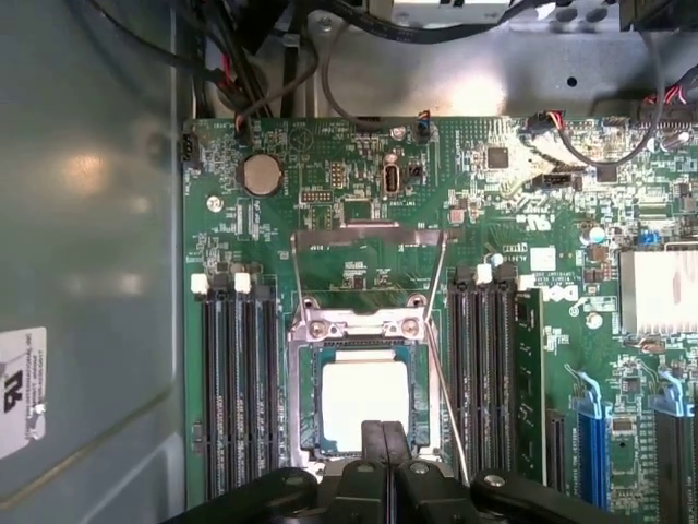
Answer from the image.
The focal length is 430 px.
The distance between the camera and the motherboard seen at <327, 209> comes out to 22 centimetres.
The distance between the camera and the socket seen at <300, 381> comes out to 22 centimetres.
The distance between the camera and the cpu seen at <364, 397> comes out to 21 centimetres.
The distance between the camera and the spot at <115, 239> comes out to 16 centimetres.
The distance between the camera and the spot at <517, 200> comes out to 23 centimetres.
